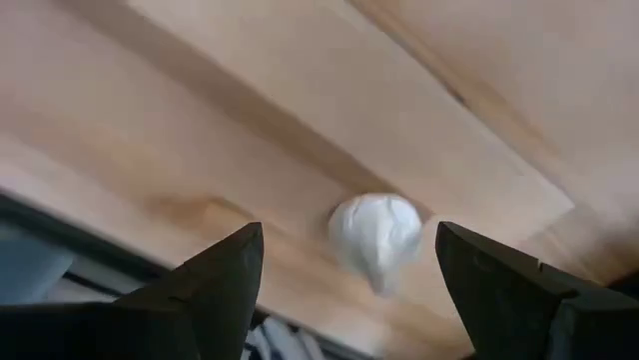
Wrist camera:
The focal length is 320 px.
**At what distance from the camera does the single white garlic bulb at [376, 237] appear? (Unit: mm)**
105 mm, roughly.

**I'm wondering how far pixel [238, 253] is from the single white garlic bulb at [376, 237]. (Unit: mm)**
Estimated: 46 mm.

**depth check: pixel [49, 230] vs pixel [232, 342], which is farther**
My answer is pixel [49, 230].

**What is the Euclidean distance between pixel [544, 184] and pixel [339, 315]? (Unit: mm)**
The distance is about 106 mm.

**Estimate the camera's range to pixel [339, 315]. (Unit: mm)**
159 mm, roughly.

